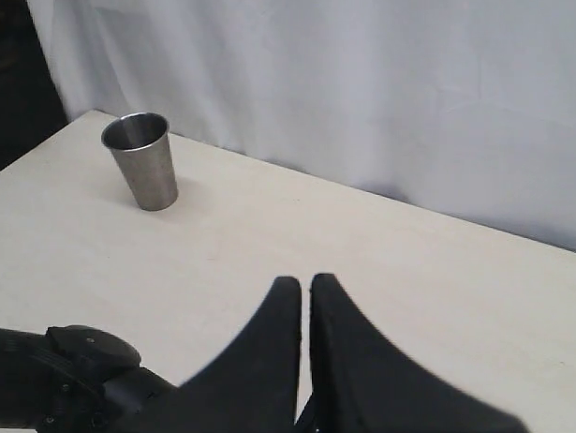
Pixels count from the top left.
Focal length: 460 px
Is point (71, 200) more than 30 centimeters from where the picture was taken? Yes.
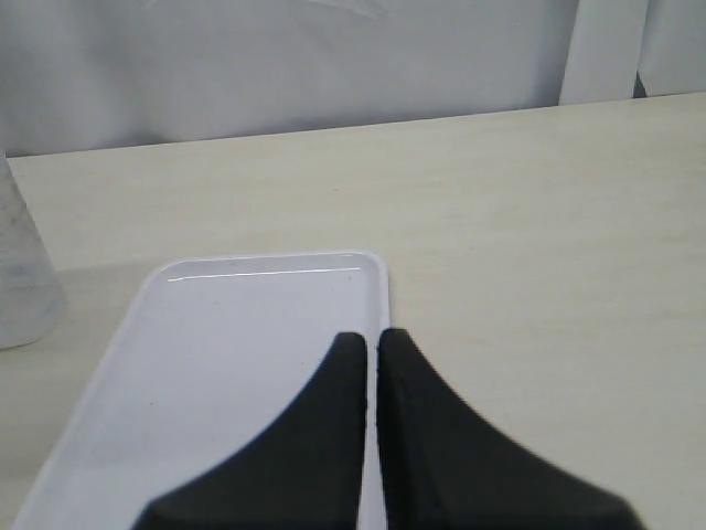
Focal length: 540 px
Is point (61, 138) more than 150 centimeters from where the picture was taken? No.
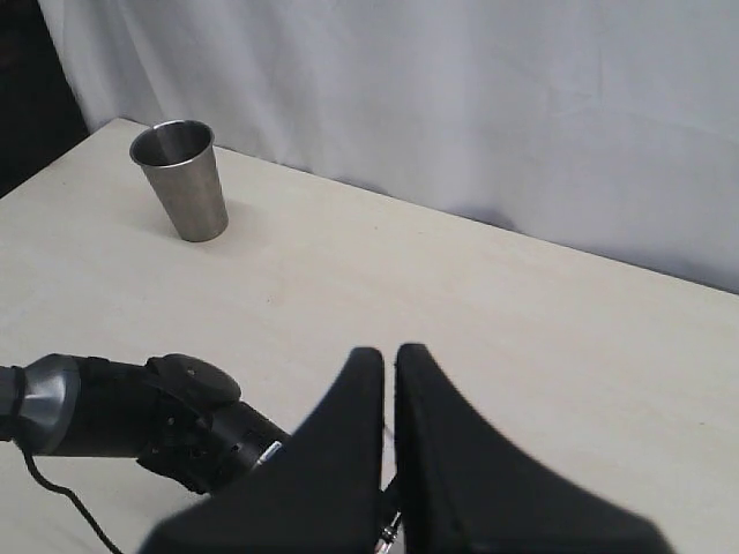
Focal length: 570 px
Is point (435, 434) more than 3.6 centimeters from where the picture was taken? Yes.
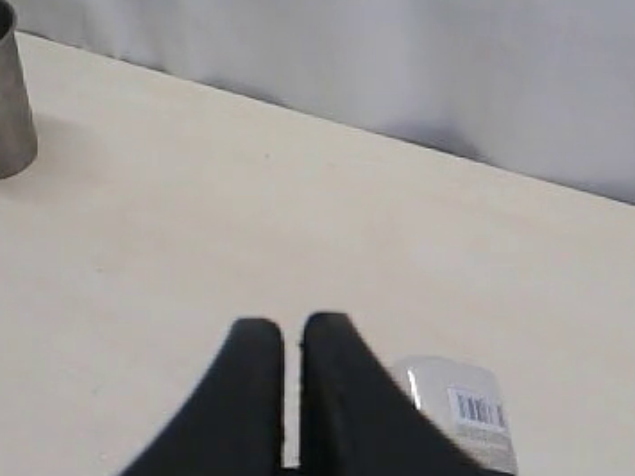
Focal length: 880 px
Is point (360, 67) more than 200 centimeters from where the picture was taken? No.
